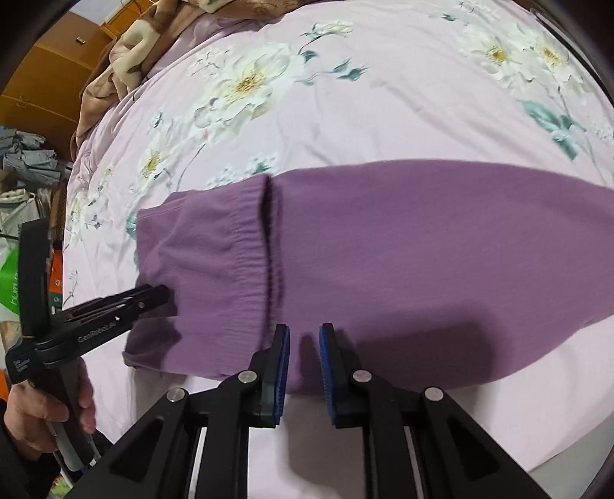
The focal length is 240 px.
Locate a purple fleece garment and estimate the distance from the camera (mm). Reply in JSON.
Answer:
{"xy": [403, 250], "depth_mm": 139}

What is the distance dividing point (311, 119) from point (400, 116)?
8.6cm

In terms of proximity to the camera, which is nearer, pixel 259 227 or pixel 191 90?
pixel 259 227

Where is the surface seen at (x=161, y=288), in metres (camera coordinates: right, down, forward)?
(-0.130, 0.017, 0.188)

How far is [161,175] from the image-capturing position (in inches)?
11.22

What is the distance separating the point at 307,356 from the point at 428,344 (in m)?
0.077

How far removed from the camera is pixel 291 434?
5.58 inches

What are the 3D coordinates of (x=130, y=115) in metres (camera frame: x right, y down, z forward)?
(-0.435, -0.385, 0.373)

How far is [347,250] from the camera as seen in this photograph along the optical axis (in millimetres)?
152

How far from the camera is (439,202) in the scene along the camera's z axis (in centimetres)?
13.5

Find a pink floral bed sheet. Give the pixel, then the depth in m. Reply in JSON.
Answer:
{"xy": [383, 107], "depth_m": 0.173}

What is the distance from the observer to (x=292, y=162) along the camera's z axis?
20.1cm

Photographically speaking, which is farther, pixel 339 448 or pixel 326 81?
pixel 326 81

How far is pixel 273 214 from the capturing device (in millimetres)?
173

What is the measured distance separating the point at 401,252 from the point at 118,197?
480mm

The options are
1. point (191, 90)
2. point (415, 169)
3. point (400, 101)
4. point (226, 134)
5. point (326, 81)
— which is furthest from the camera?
point (191, 90)

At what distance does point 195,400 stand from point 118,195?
1.517 feet

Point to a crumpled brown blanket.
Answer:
(127, 50)

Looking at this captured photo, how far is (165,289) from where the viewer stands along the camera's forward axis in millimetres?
190

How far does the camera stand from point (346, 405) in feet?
0.233
